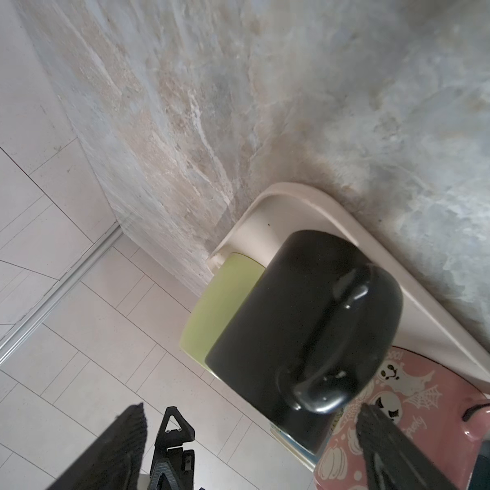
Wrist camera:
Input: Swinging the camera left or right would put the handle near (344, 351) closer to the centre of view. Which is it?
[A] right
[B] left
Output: A
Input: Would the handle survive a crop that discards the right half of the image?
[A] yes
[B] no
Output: B
